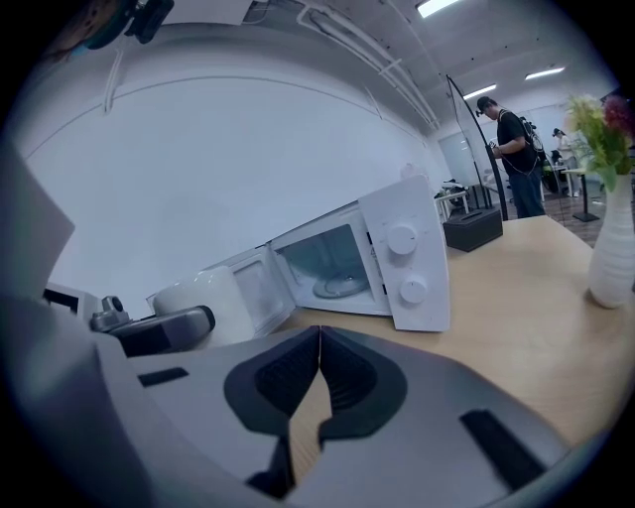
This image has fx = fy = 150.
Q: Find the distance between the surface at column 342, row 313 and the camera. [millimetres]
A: Roughly 394 millimetres.
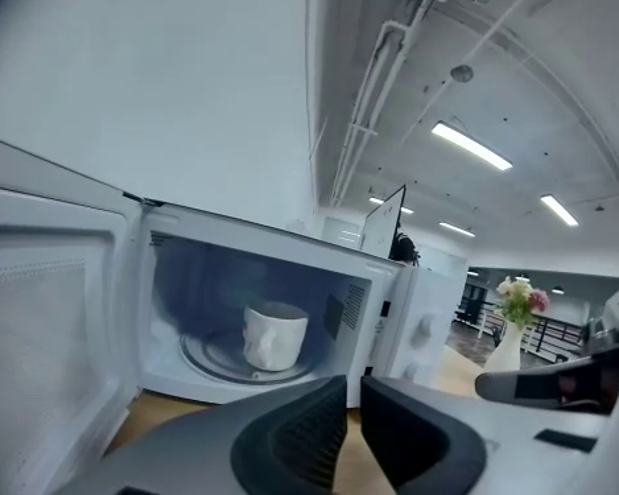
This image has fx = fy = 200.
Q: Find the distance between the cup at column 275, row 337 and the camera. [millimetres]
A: Roughly 263 millimetres.
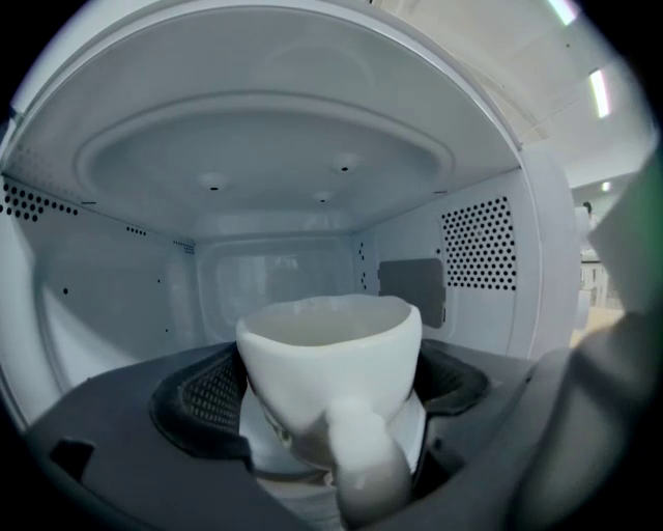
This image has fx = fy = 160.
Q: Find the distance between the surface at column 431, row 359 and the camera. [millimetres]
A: Roughly 71 millimetres.
